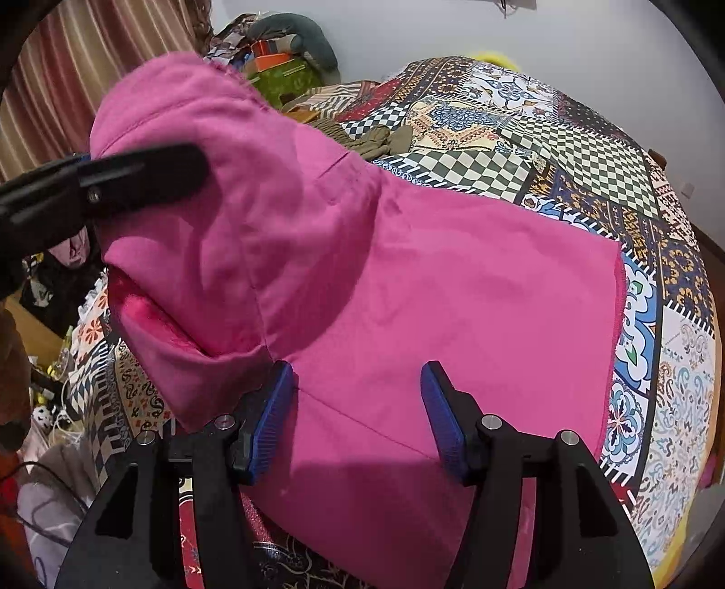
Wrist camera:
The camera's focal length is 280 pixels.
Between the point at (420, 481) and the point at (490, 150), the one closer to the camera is the point at (420, 481).
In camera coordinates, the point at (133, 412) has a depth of eleven centimetres.
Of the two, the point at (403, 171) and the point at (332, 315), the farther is the point at (403, 171).
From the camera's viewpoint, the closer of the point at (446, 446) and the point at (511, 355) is the point at (446, 446).
